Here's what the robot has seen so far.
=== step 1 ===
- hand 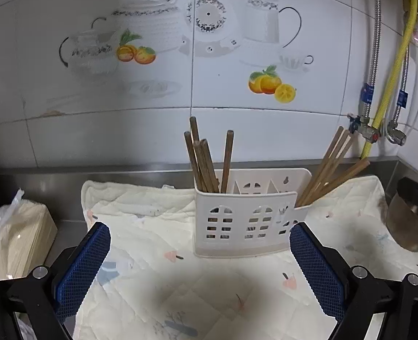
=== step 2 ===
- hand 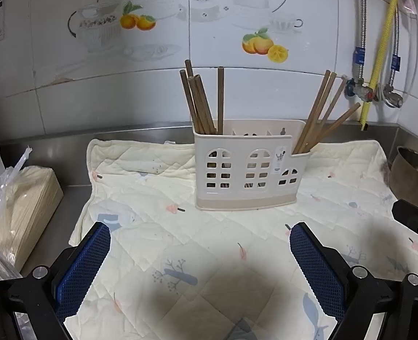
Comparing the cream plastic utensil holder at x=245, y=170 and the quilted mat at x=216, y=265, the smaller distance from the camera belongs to the quilted mat.
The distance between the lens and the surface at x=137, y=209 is 0.38 m.
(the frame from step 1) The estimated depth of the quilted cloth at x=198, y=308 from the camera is 0.29 m.
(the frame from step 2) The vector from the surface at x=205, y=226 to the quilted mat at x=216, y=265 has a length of 0.08 m.
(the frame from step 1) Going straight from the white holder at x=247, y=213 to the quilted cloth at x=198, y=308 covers 0.16 m.
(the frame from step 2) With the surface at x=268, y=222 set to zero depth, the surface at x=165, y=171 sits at 0.07 m.
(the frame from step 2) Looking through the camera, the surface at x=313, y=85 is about 0.44 m away.
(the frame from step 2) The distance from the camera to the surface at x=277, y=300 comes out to 0.24 m.
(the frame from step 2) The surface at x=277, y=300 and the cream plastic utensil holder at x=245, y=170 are 0.20 m apart.
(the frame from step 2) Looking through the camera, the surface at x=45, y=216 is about 0.33 m away.
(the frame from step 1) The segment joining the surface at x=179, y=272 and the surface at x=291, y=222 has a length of 0.20 m.
